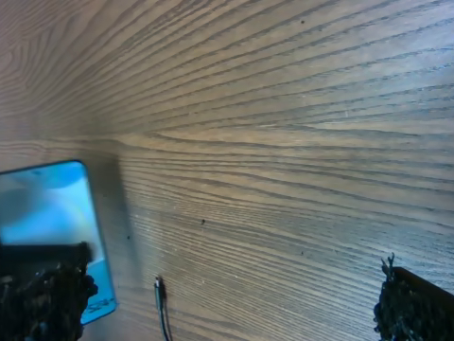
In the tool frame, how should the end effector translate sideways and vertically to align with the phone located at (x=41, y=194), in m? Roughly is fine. left 0.16, down 0.05
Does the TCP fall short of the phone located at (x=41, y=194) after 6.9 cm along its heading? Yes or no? yes
